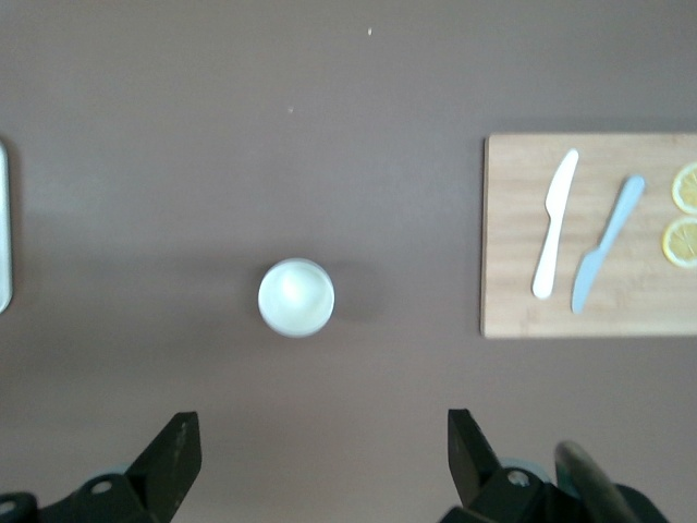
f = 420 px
Input: Along the gripper's forward direction, how far do the fingertips have left to the white knife at [558, 195], in metres? Answer in JSON.
Output: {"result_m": 0.334}
Input: What's the lateral misalignment of the white knife at [558, 195] relative to the jaws, in metres? Answer in JSON. Count left as positive.
Output: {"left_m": -0.254}
